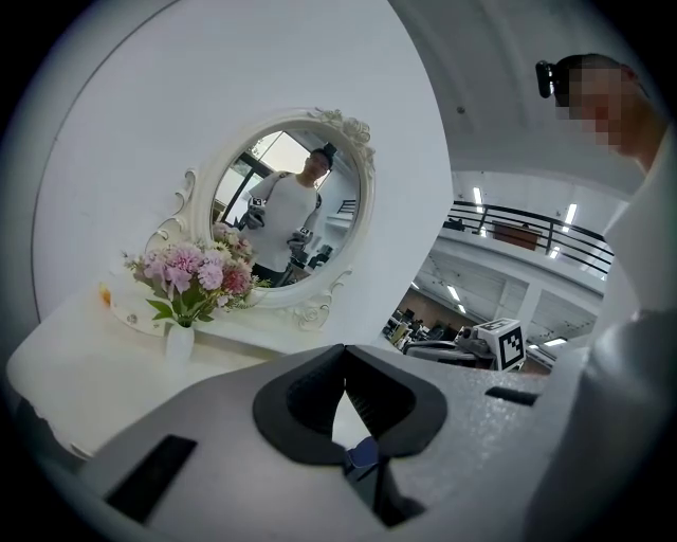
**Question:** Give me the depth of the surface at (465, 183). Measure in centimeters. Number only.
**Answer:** 249.1

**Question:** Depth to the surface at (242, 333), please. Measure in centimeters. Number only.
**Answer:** 38.8

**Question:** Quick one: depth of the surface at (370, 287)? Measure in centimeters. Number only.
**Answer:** 74.2

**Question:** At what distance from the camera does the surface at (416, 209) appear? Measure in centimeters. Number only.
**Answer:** 74.3

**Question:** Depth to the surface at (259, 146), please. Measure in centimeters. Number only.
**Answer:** 34.4

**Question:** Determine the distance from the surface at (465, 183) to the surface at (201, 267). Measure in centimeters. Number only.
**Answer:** 396.3

